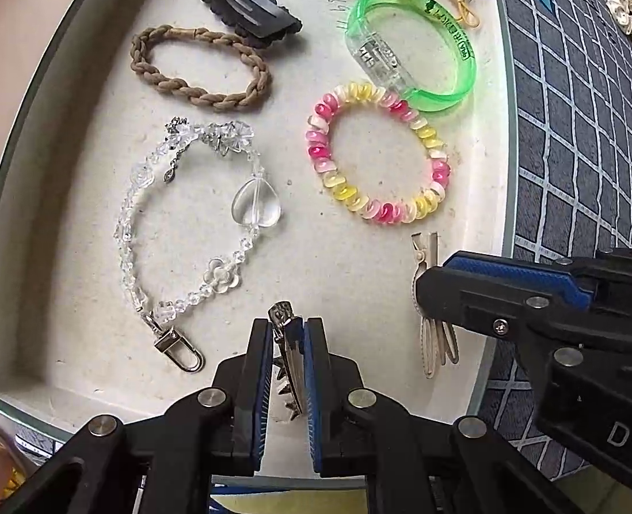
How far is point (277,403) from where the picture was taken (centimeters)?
Approx. 14.7 cm.
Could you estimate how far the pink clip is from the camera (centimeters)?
This image doesn't seem to have a pink clip in it.
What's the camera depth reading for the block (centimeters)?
I don't see the block anywhere in the frame.
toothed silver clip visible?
Yes.
